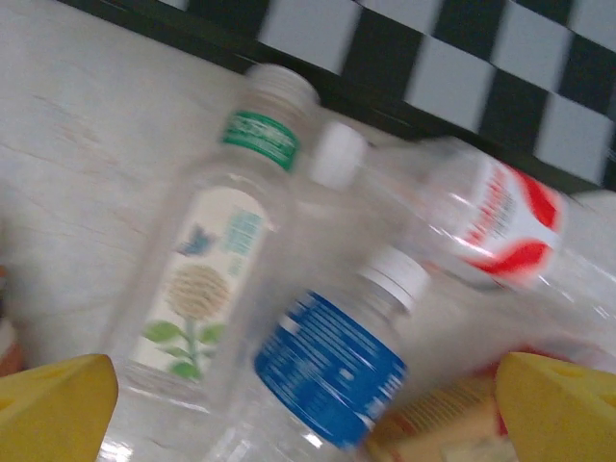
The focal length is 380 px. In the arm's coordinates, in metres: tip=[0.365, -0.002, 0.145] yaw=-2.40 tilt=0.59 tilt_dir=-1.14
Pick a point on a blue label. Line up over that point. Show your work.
Blue label: at (337, 377)
Spot straight below the gripper: (259, 317)
Gap right in the image: about 0.027 m
Gap up in the image: about -0.018 m
Image right, in the arm's axes = (cos(yaw), sin(yaw)) = (cos(-2.40), sin(-2.40)) = (-0.737, -0.675)
Image up, in the arm's axes = (-sin(yaw), cos(yaw)) = (0.675, -0.737)
Move = gap right * image right + gap up * image up = 0.027 * (-0.737, -0.675) + (-0.018) * (0.675, -0.737) = (-0.032, -0.005) m
Goal = tip + move = (0.365, -0.002) + (-0.032, -0.005) = (0.333, -0.007) m
Length of the move = sqrt((-0.032)^2 + (-0.005)^2) = 0.032 m
Lined up already (within 0.02 m)? 0.032 >= 0.02, so no
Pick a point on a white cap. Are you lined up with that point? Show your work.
White cap: at (341, 151)
Spot straight below the gripper: (259, 317)
Gap right in the image: about 0.034 m
Gap up in the image: about 0.083 m
Image right, in the arm's axes = (cos(yaw), sin(yaw)) = (cos(-2.40), sin(-2.40)) = (-0.737, -0.675)
Image up, in the arm's axes = (-sin(yaw), cos(yaw)) = (0.675, -0.737)
Move = gap right * image right + gap up * image up = 0.034 * (-0.737, -0.675) + 0.083 * (0.675, -0.737) = (0.031, -0.084) m
Goal = tip + move = (0.365, -0.002) + (0.031, -0.084) = (0.396, -0.086) m
Length of the move = sqrt(0.031^2 + (-0.084)^2) = 0.090 m
Lined up (within 0.02 m)? 0.090 >= 0.02, so no
